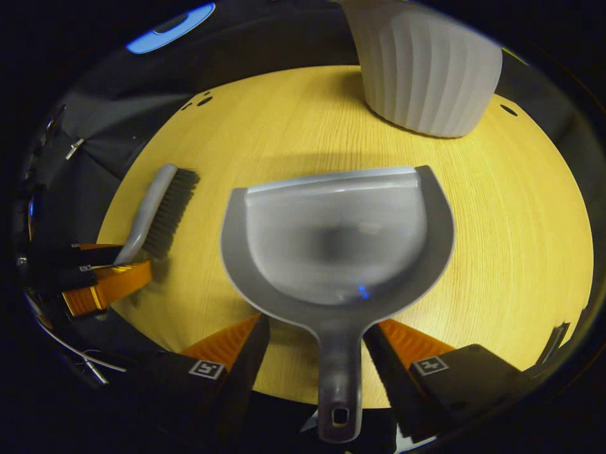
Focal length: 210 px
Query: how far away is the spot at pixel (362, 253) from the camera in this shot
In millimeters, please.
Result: 153 millimeters
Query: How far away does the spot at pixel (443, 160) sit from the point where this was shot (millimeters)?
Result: 171 millimeters
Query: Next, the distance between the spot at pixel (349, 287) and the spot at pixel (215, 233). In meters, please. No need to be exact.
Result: 0.15 meters
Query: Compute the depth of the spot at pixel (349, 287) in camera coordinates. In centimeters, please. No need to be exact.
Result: 15 centimeters
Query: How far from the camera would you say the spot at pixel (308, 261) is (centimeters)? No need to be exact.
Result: 16 centimeters
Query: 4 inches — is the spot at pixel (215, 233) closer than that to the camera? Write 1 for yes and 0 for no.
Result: 0
